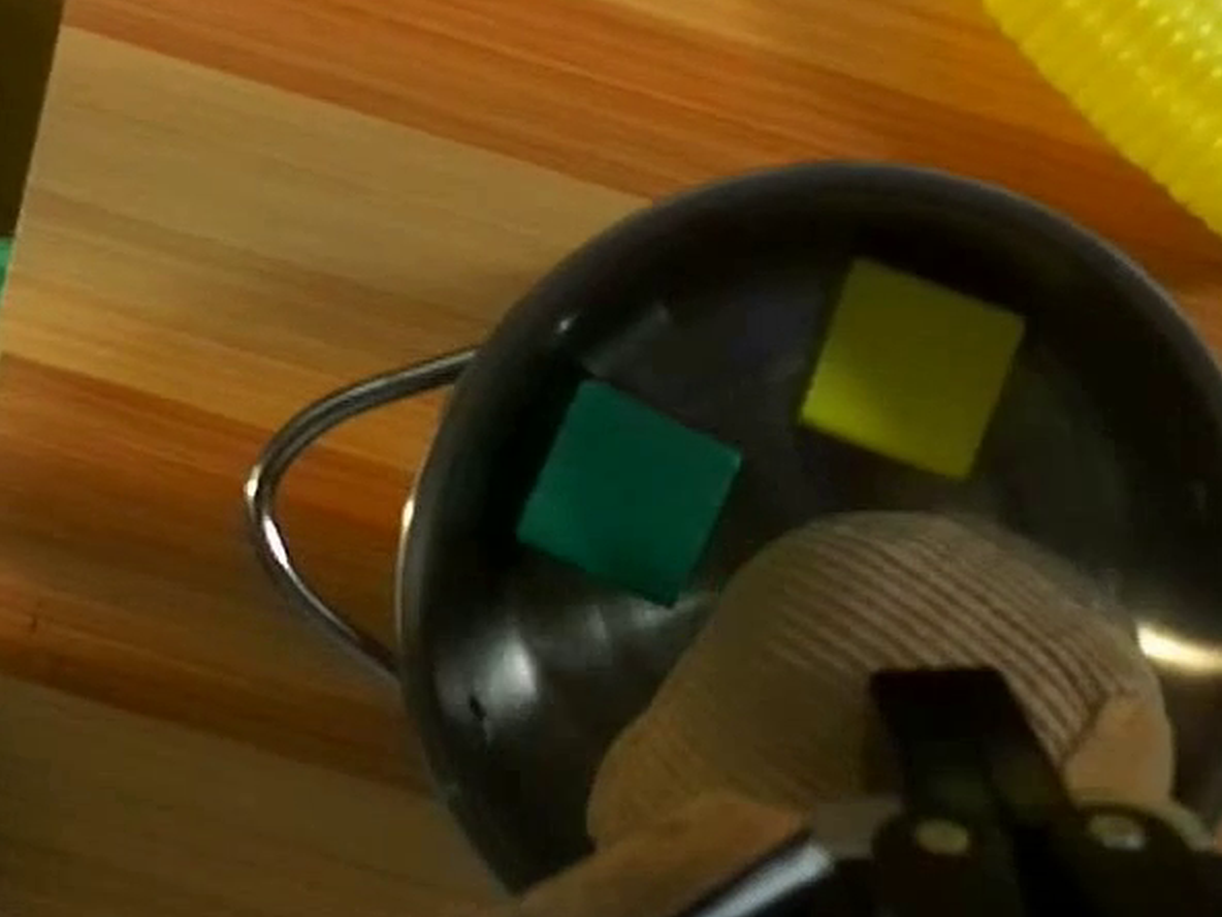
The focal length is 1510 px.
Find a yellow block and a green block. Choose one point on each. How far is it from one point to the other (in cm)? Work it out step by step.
Yellow block: pixel (911, 370), depth ≈ 23.3 cm
Green block: pixel (630, 492), depth ≈ 22.9 cm
Gap across the image ≈ 4.7 cm
Depth gap = 23.3 − 22.9 = 0.4 cm
Distance = √(gap across the image² + depth gap²) = √(4.7² + 0.4²) = 4.7 cm
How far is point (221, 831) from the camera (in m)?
0.313
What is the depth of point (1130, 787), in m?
0.171
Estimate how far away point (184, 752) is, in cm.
31.0
